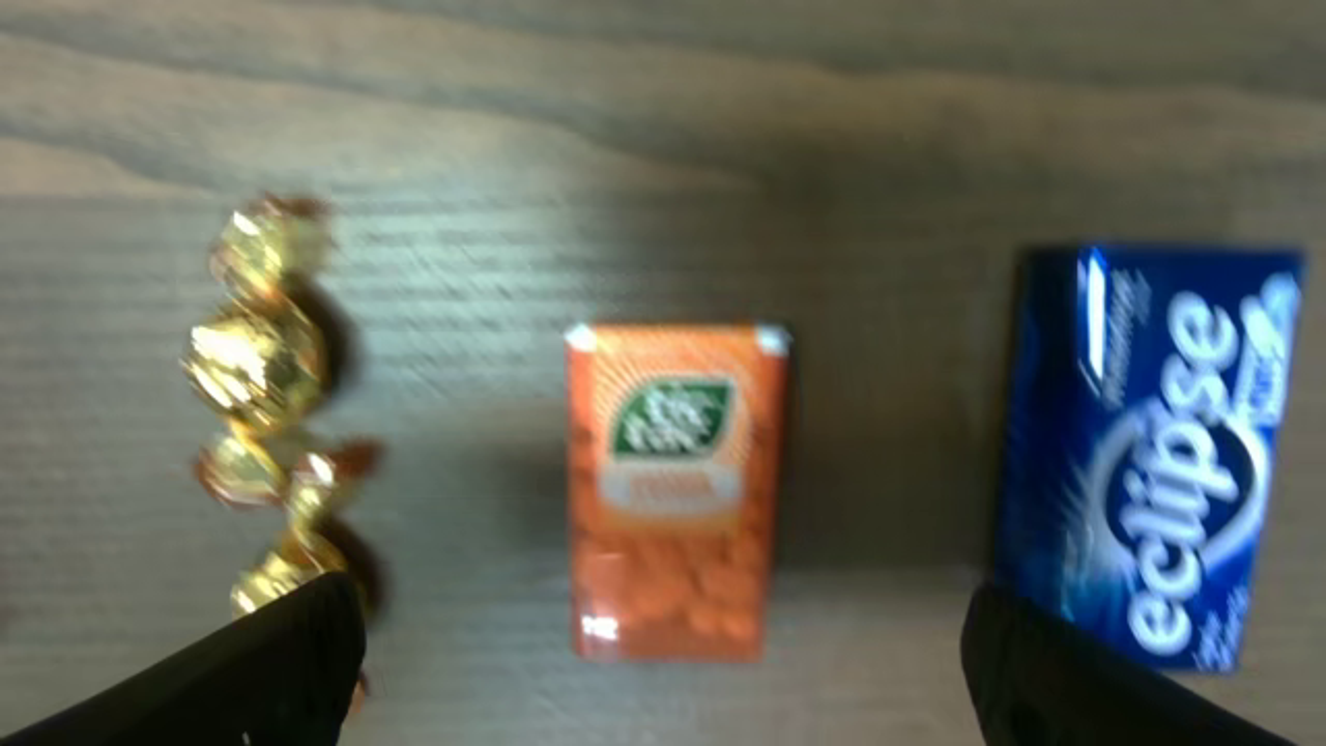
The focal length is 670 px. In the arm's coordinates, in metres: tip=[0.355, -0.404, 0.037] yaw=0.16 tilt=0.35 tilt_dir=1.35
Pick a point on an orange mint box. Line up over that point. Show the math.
Orange mint box: at (670, 490)
Going straight down, the gripper lands at: (639, 550)
Gap right in the picture ~ 0.006 m
Gap up in the picture ~ 0.012 m
Picture right, in the arm's axes = (cos(yaw), sin(yaw)) = (cos(0.16), sin(0.16)) = (0.987, 0.159)
Picture up, in the arm's axes = (-sin(yaw), cos(yaw)) = (-0.159, 0.987)
Move = gap right * picture right + gap up * picture up = 0.006 * (0.987, 0.159) + 0.012 * (-0.159, 0.987) = (0.004, 0.013) m
Goal = tip + move = (0.355, -0.404) + (0.004, 0.013) = (0.359, -0.391) m
Length of the move = sqrt(0.004**2 + 0.013**2) = 0.014 m
Lined up before moving (within 0.02 m)? 0.014 < 0.02, so yes
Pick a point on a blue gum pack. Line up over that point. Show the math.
Blue gum pack: at (1146, 458)
Going straight down, the gripper lands at: (639, 550)
Gap right in the picture ~ 0.084 m
Gap up in the picture ~ 0.020 m
Picture right, in the arm's axes = (cos(yaw), sin(yaw)) = (cos(0.16), sin(0.16)) = (0.987, 0.159)
Picture up, in the arm's axes = (-sin(yaw), cos(yaw)) = (-0.159, 0.987)
Move = gap right * picture right + gap up * picture up = 0.084 * (0.987, 0.159) + 0.020 * (-0.159, 0.987) = (0.080, 0.033) m
Goal = tip + move = (0.355, -0.404) + (0.080, 0.033) = (0.435, -0.371) m
Length of the move = sqrt(0.080**2 + 0.033**2) = 0.087 m
Lined up before moving (within 0.02 m)? 0.087 >= 0.02, so no
